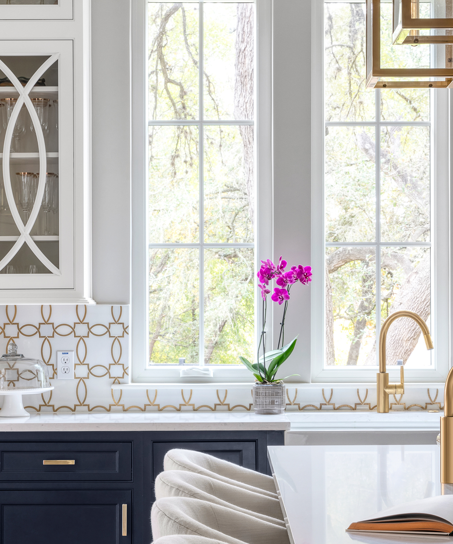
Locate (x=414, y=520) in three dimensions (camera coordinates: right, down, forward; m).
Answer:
(0.34, 0.44, 1.67)

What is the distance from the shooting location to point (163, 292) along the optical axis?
3999mm

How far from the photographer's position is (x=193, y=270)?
3999 mm

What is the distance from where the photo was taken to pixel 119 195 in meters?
3.91

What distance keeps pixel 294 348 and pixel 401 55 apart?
4.06 feet

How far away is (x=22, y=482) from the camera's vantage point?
3.44 m

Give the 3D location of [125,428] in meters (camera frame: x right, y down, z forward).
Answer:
(-0.37, 0.57, 3.43)

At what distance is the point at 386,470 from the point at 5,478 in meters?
1.67

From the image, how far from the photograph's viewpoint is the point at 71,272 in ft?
11.9

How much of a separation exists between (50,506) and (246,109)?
5.92ft

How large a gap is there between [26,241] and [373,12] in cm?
184

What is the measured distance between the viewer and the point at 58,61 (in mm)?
3638

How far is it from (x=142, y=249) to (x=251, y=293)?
1.63ft

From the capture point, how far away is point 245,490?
7.88 ft

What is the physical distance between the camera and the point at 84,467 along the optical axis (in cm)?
344

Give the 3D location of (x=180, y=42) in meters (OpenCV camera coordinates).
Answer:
(-0.20, -0.98, 4.01)

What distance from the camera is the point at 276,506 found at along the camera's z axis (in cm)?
243

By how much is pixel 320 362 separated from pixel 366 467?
160cm
